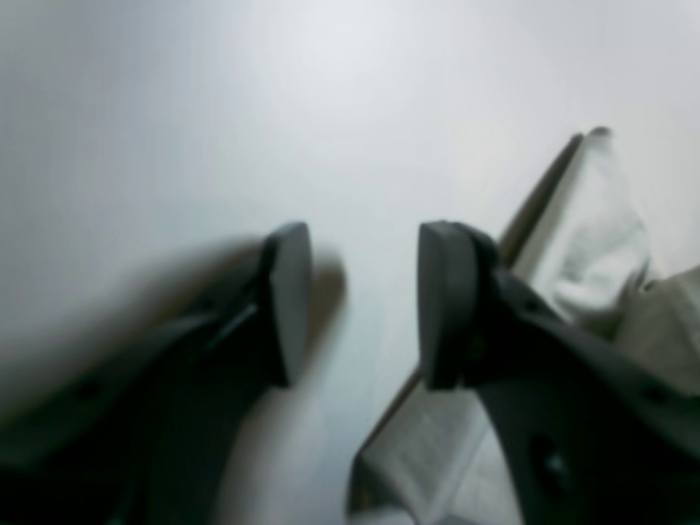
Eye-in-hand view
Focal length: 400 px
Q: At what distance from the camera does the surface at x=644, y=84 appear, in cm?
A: 19.1 centimetres.
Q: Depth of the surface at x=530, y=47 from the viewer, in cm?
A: 15.4 centimetres.
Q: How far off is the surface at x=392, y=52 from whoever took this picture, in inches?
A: 5.1 inches.
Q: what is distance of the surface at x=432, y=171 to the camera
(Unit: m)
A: 0.148 metres.
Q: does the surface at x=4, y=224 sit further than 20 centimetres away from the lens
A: No.
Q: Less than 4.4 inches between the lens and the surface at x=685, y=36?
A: No.
